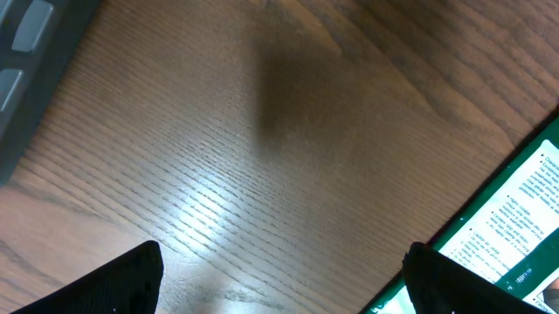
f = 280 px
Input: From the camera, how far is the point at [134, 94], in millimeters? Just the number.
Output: 193
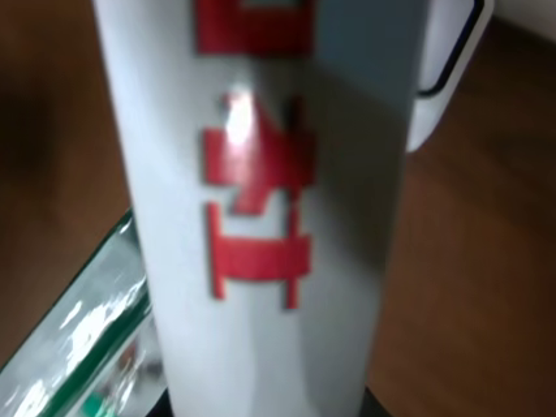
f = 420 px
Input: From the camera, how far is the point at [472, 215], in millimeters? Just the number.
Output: 360
